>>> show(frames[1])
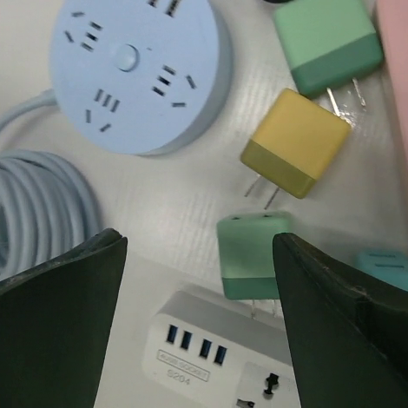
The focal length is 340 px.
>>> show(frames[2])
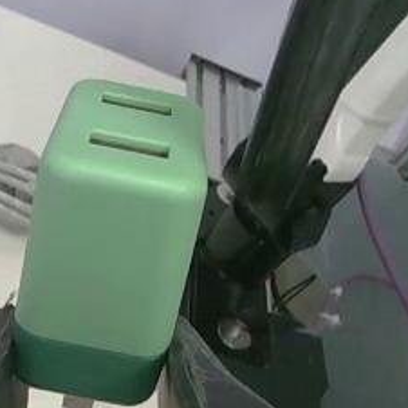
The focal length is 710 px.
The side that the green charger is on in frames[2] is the left.
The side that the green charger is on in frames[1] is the right.
